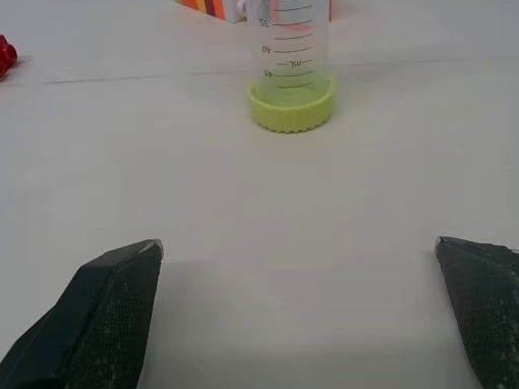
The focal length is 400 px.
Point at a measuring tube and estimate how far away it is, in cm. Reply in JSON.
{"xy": [290, 41], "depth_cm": 15.1}
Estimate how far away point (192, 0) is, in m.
0.28
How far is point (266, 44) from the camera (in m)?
0.15
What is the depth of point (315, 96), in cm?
16.7
